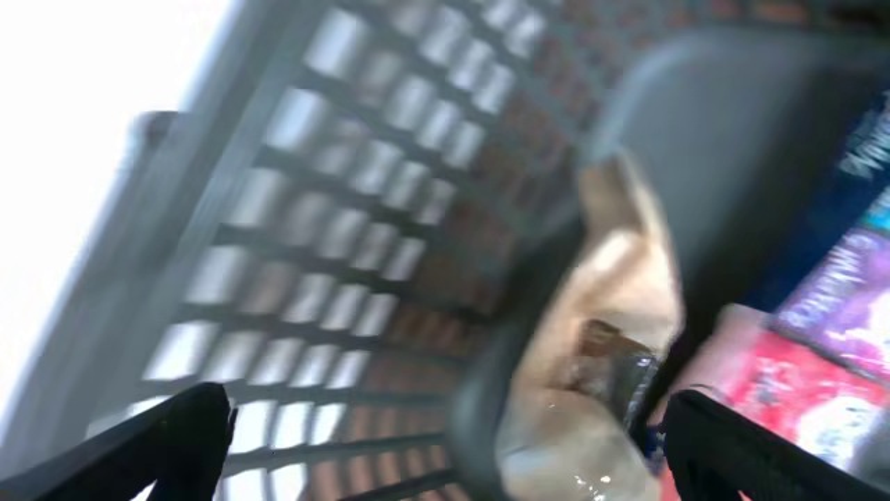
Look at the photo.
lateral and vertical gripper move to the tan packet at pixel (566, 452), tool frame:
right 6 centimeters / down 10 centimeters
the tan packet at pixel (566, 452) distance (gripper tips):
14 centimeters
